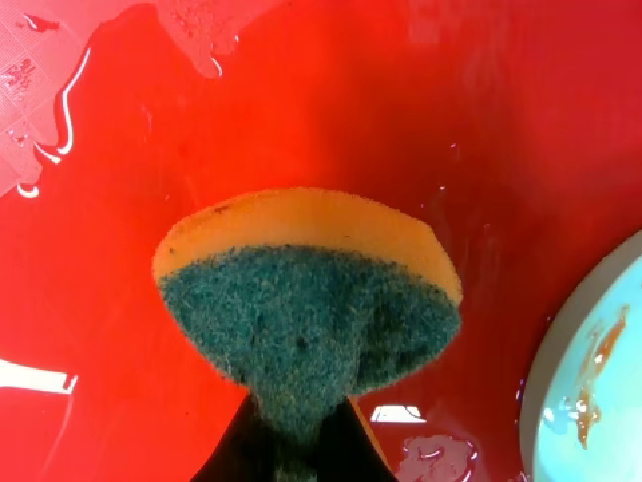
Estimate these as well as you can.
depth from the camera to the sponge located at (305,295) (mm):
73
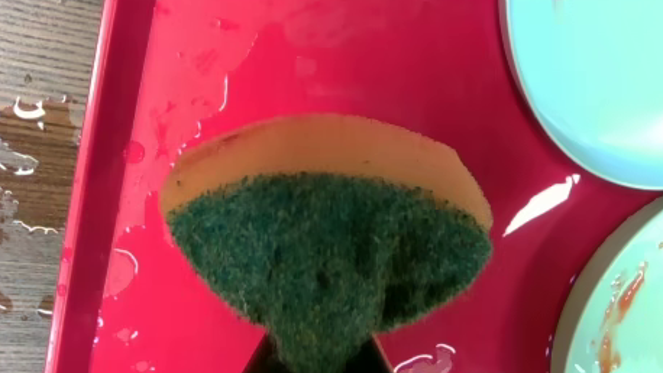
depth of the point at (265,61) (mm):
183
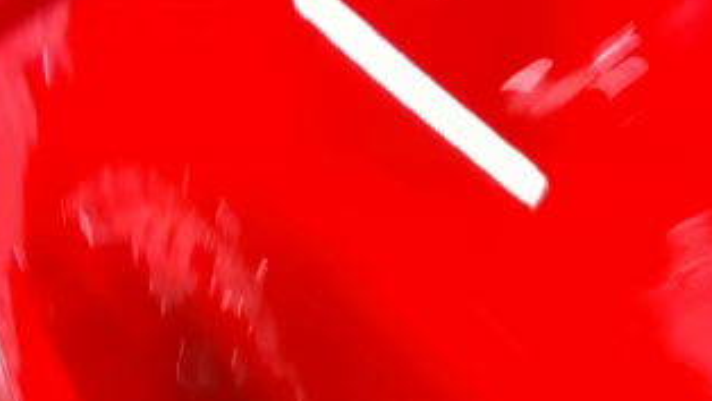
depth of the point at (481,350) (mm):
181
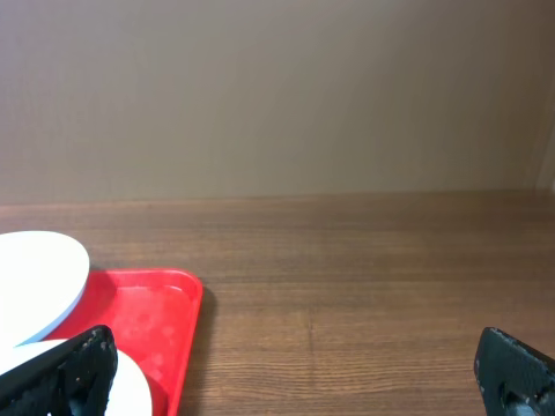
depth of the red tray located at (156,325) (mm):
358
